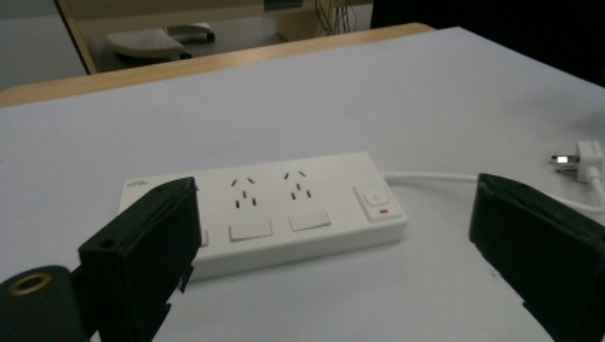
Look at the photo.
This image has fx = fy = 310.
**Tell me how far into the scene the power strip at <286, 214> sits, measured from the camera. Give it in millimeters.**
232 millimeters

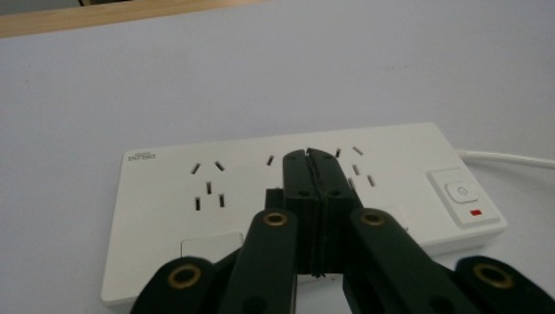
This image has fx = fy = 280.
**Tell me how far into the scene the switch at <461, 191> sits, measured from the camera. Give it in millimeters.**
166 millimeters

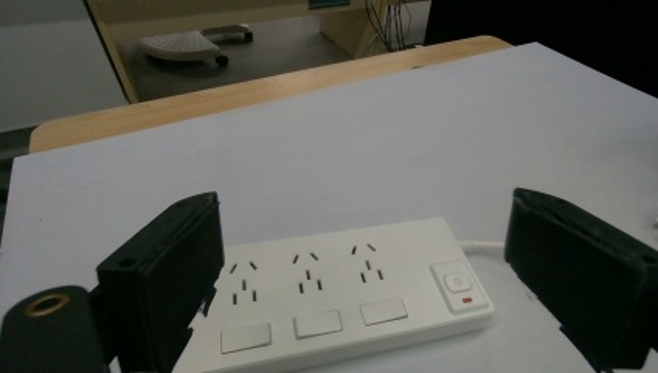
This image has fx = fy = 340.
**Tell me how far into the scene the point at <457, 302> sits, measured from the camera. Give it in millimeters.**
223 millimeters

